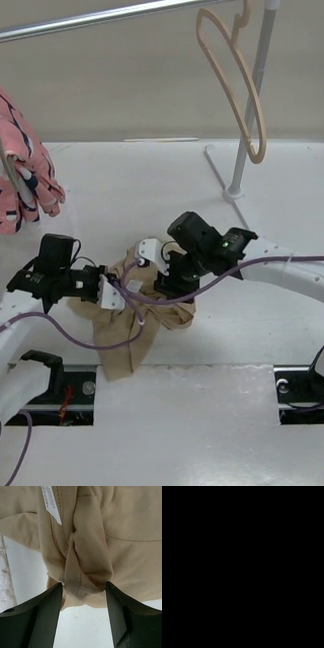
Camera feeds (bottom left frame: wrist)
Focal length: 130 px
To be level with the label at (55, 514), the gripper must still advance 0.029 m.
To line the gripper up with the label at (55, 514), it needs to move 0.024 m to the left.
